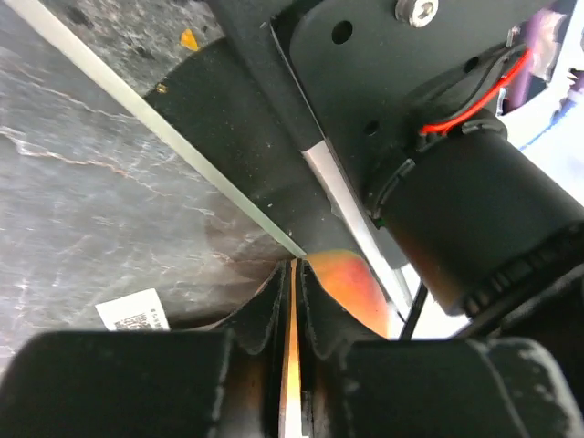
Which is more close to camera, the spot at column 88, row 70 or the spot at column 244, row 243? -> spot at column 88, row 70
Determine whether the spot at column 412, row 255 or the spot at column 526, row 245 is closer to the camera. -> spot at column 526, row 245
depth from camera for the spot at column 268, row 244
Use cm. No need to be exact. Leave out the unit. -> 18
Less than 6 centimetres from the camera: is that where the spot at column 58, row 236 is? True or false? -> False
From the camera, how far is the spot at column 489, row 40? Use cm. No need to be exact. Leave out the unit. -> 12
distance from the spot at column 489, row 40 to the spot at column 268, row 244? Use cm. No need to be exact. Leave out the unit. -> 12
